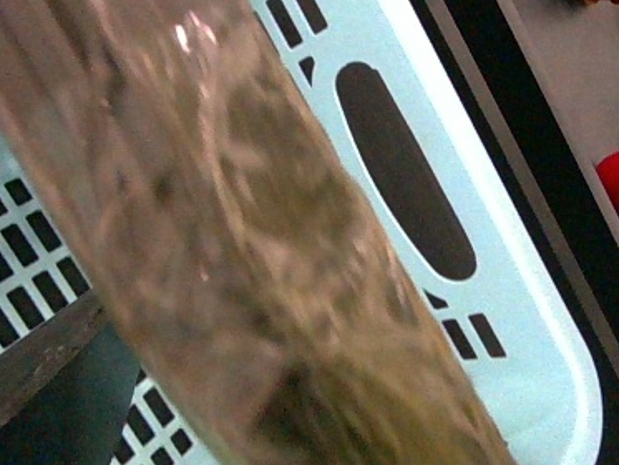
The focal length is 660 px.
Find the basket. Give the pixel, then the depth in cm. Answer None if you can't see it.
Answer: (482, 318), 31cm
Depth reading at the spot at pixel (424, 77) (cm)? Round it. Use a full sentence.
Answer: Looking through the camera, the spot at pixel (424, 77) is about 26cm away.
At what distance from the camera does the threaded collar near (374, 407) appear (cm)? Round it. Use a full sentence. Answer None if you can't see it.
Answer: None
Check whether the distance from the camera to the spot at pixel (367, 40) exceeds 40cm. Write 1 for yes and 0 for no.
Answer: 0
